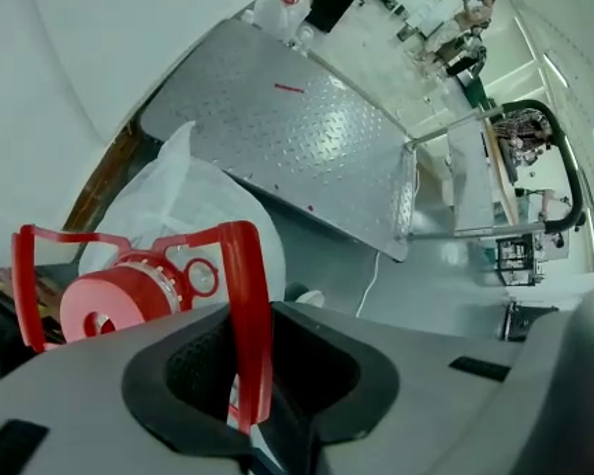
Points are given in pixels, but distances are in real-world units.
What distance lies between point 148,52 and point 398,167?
104.3 cm

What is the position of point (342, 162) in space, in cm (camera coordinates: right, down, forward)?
(17.4, -26.8, 72.5)

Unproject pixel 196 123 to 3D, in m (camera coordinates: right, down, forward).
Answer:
(-0.267, -0.309, 0.460)

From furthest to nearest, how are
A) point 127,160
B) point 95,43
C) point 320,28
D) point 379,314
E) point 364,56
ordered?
point 364,56, point 320,28, point 379,314, point 127,160, point 95,43

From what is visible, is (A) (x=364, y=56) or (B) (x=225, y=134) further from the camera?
(A) (x=364, y=56)

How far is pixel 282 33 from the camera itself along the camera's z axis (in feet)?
2.843

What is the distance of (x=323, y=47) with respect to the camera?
1488 mm

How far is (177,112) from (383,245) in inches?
33.38

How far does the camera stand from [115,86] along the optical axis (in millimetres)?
267

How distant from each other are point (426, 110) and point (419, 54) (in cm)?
203.7

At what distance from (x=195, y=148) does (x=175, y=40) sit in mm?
351

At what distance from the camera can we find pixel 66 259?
36.5cm

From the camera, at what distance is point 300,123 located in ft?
2.096

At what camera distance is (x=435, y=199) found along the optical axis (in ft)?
4.916

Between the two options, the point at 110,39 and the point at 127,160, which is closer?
the point at 110,39

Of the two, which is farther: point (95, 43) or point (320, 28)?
point (320, 28)

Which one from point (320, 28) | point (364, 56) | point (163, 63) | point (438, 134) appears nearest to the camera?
point (163, 63)

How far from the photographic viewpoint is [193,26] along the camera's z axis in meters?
0.384

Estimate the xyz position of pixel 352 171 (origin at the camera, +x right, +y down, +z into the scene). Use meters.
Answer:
(0.212, -0.238, 0.746)

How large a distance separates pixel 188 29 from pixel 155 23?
0.188 metres

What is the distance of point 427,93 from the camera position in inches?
101.91

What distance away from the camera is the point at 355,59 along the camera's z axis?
1716mm

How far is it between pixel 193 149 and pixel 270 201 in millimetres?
367
